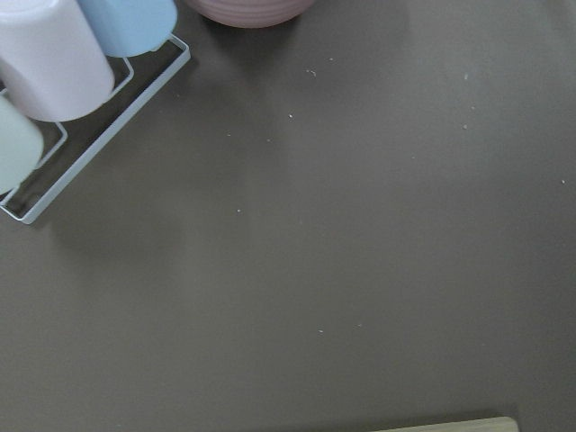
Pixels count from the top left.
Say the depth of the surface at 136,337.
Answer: 35.5 cm.
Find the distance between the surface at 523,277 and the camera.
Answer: 39.7 cm.
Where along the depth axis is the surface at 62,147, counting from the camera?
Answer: 38.9 cm.
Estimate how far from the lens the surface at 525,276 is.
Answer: 39.8 cm.
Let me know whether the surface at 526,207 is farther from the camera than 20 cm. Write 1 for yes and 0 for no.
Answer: 1
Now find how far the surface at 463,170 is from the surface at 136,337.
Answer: 34.6 cm.
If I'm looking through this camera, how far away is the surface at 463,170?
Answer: 42.0 cm.
